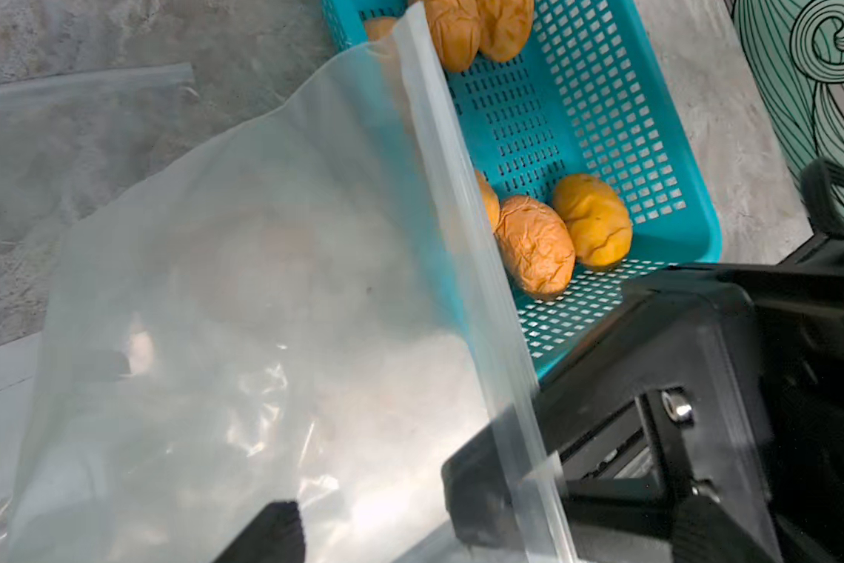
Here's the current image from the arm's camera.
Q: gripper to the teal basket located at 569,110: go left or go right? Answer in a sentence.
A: To bring the tool in line with the teal basket located at 569,110, nudge it right.
